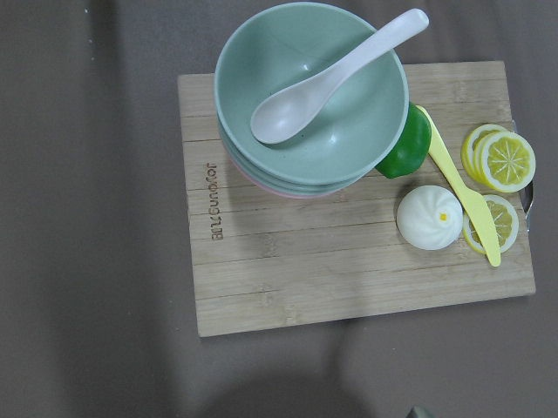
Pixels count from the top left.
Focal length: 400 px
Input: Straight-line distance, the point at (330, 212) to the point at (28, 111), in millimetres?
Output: 290 mm
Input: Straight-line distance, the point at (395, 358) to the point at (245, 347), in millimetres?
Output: 143 mm
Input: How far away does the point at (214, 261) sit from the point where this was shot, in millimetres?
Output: 361 mm
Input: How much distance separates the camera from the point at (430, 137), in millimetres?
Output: 350 mm
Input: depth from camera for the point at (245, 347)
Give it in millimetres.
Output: 367 mm
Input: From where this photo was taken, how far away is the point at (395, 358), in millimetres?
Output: 383 mm
